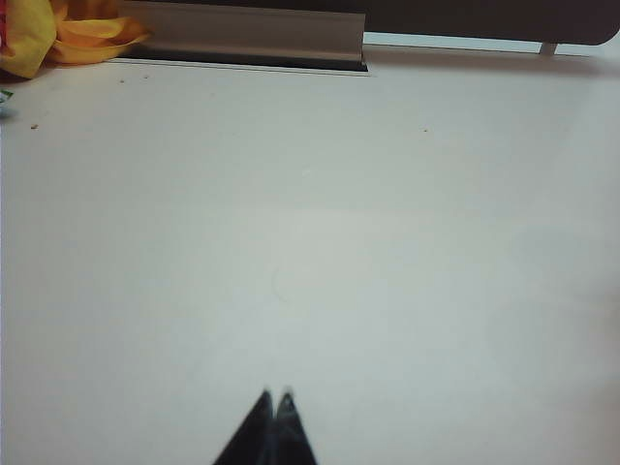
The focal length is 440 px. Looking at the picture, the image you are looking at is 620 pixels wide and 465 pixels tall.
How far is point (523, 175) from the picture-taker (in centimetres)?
41.6

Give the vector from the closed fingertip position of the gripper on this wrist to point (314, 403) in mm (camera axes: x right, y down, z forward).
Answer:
(7, 48, 128)

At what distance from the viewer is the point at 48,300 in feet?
0.870

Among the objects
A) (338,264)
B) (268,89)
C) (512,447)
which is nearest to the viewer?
(512,447)

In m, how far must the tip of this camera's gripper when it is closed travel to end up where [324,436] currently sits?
0.129

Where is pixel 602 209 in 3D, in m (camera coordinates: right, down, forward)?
(0.243, -0.021, 0.378)

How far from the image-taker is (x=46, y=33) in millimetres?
540

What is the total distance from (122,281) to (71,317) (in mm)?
36

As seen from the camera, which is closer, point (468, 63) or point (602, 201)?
point (602, 201)

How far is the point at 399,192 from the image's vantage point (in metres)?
0.382

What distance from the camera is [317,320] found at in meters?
0.265

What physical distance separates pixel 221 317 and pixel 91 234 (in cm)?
12.6

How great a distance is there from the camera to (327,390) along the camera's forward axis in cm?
22.8

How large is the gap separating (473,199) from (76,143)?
1.211 feet

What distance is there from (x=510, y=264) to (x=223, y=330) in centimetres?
20.3

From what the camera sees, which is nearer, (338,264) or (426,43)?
(338,264)

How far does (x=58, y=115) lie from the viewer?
46.2 centimetres

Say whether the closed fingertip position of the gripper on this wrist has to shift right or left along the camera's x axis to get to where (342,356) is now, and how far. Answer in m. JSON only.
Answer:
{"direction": "right", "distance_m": 0.023}

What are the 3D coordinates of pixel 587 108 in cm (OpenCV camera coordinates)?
(34.0, -15.8, 55.8)

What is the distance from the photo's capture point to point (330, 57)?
670 millimetres

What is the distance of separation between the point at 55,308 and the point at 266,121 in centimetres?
29.3

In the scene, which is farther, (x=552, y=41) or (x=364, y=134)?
(x=552, y=41)

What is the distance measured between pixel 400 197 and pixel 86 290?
0.246 meters

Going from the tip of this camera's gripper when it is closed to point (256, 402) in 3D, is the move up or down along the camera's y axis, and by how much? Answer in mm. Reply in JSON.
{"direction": "down", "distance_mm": 47}

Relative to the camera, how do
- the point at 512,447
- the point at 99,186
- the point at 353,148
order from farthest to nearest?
the point at 353,148, the point at 99,186, the point at 512,447

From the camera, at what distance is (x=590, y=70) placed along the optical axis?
690mm

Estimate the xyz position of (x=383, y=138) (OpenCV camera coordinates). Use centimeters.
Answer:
(6.8, -10.1, 46.4)
